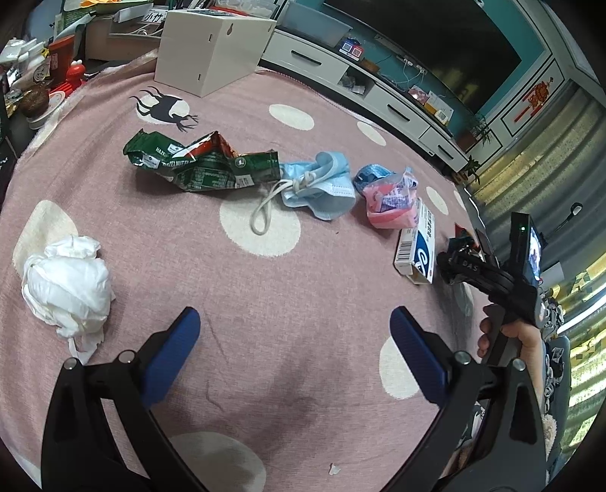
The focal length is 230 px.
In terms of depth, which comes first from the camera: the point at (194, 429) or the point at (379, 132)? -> Closer: the point at (194, 429)
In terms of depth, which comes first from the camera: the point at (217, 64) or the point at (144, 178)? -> Closer: the point at (144, 178)
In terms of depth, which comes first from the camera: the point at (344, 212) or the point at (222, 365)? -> Closer: the point at (222, 365)
